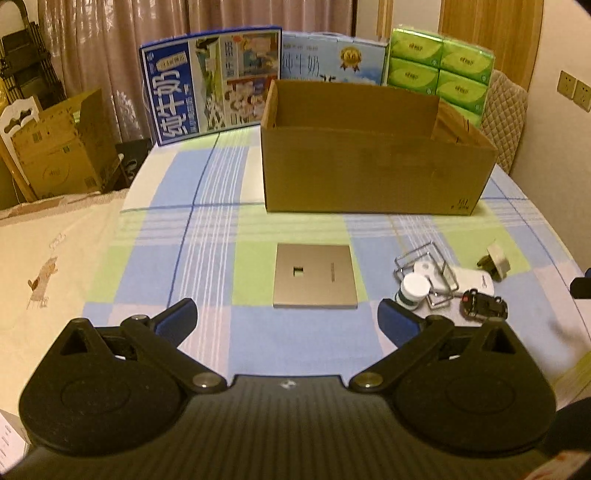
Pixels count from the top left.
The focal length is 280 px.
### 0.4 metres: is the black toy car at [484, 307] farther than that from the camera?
no

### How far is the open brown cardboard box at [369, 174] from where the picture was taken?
0.334 metres

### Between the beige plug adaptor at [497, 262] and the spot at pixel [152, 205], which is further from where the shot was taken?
the spot at pixel [152, 205]

